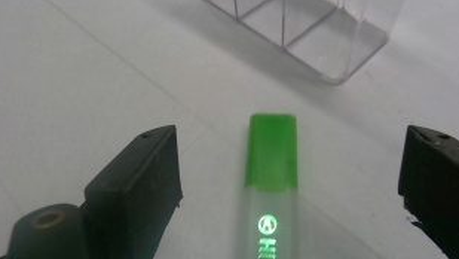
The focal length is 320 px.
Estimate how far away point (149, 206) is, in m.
0.08
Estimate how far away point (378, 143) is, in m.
0.17
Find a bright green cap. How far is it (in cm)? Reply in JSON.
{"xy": [271, 167], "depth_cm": 14.7}
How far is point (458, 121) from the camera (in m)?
0.17
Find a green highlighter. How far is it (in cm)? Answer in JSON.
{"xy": [271, 253], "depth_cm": 12.8}
